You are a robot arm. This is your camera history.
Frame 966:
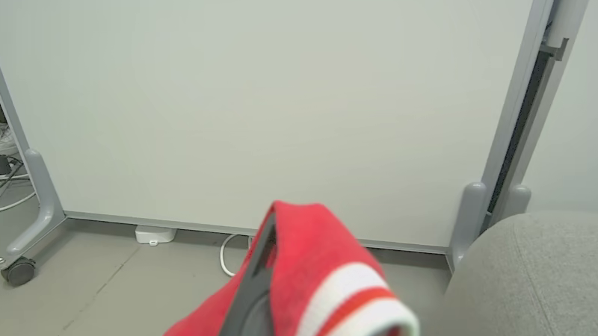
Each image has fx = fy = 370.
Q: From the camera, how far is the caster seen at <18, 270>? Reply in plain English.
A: Its depth is about 74.7 cm.
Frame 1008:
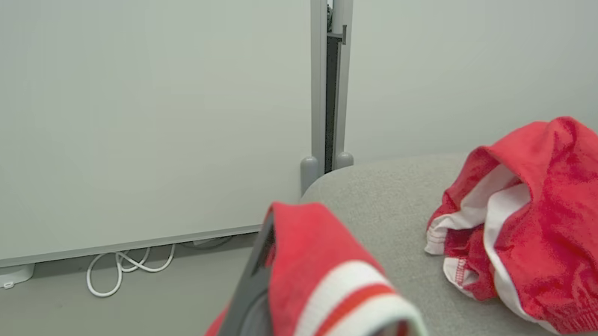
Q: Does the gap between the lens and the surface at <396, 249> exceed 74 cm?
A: No.
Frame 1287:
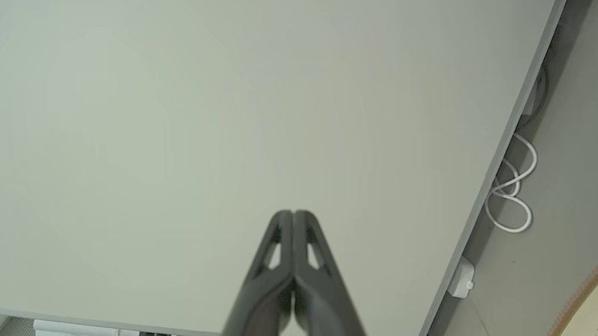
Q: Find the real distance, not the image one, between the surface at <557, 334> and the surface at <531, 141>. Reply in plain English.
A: The distance is about 44.4 cm.
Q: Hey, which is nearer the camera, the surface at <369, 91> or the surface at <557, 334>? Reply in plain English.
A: The closer one is the surface at <557, 334>.
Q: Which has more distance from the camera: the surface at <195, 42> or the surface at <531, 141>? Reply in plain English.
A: The surface at <531, 141> sits farther back.
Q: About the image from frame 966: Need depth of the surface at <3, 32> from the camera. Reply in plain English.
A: Depth: 68.7 cm.
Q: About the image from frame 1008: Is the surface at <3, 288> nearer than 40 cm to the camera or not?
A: No.
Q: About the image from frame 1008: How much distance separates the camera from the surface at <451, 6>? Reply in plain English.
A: Around 69.7 cm.
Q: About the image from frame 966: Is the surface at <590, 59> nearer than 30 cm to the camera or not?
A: No.
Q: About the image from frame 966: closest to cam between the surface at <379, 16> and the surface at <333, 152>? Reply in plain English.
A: It's the surface at <379, 16>.
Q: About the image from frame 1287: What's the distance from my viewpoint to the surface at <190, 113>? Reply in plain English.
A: 68.6 cm from the camera.
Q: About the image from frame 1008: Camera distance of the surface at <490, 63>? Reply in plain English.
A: 76.3 cm from the camera.
